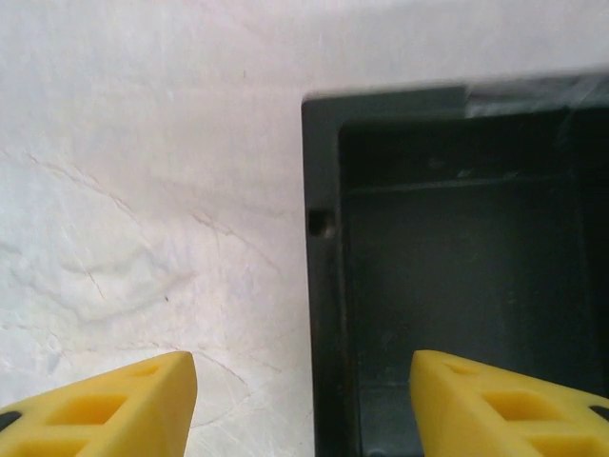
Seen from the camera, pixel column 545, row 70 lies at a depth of 168 millimeters.
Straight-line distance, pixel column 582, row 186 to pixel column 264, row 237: 136 millimeters.
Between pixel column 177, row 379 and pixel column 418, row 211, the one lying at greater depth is pixel column 418, row 211.
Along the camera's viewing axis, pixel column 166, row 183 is 188 millimeters out.
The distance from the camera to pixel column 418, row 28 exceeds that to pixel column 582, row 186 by 29 millimeters.
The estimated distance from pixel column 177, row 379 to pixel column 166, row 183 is 128 millimeters.
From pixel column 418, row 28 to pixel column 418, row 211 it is 90 millimeters.
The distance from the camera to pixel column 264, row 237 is 178 millimeters.
